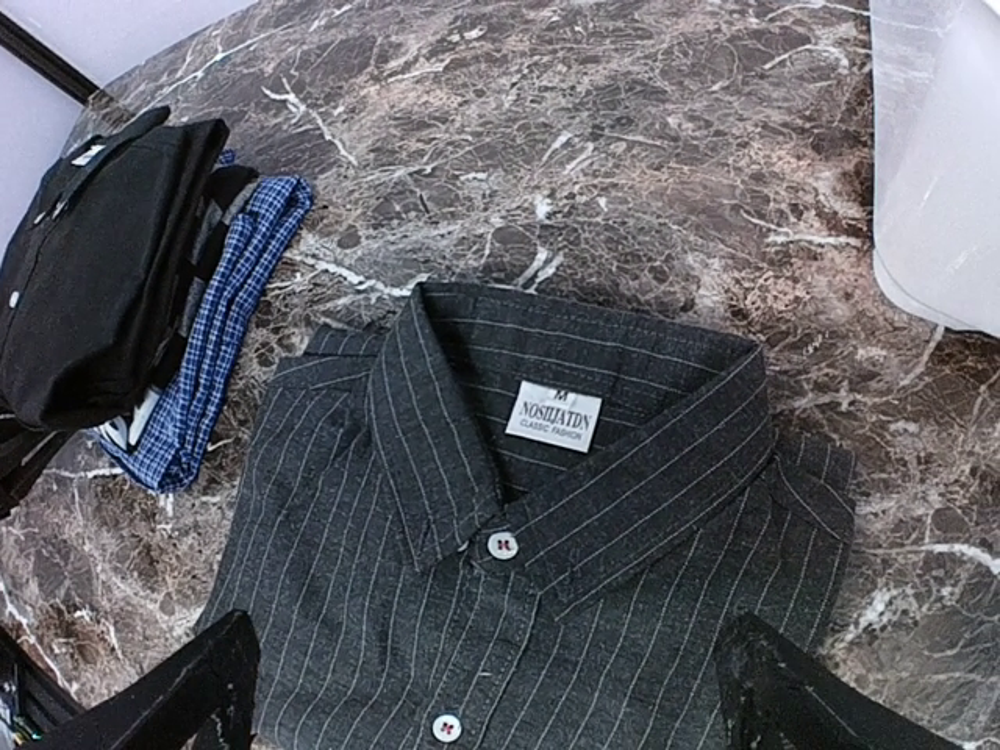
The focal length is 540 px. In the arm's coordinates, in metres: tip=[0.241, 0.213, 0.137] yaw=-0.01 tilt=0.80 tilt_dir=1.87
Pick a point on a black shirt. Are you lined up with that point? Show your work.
Black shirt: at (449, 578)
Where the gripper would land if lowered straight down: (564, 598)
Offset right in the image ≈ -0.050 m
Offset up in the image ≈ 0.005 m
Image right, in the arm's axes = (cos(yaw), sin(yaw)) = (cos(-0.01), sin(-0.01)) = (1.000, -0.010)
Image up, in the arm's axes = (-sin(yaw), cos(yaw)) = (0.010, 1.000)
Move = offset right × image right + offset up × image up = -0.050 × (1.000, -0.010) + 0.005 × (0.010, 1.000) = (-0.050, 0.005) m
Target = tip + move = (0.241, 0.213) + (-0.050, 0.005) = (0.191, 0.218) m
Distance to move = √((-0.050)² + 0.005²) = 0.050 m
Lined up (within 0.02 m)? 0.050 ≥ 0.02, so no
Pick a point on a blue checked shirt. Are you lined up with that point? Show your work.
Blue checked shirt: at (164, 461)
Where the gripper would land if lowered straight down: (564, 598)
Offset right in the image ≈ -0.234 m
Offset up in the image ≈ 0.058 m
Image right, in the arm's axes = (cos(yaw), sin(yaw)) = (cos(-0.01), sin(-0.01)) = (1.000, -0.010)
Image up, in the arm's axes = (-sin(yaw), cos(yaw)) = (0.010, 1.000)
Move = offset right × image right + offset up × image up = -0.234 × (1.000, -0.010) + 0.058 × (0.010, 1.000) = (-0.233, 0.060) m
Target = tip + move = (0.241, 0.213) + (-0.233, 0.060) = (0.008, 0.273) m
Distance to move = √((-0.233)² + 0.060²) = 0.241 m
Lined up (within 0.02 m)? 0.241 ≥ 0.02, so no
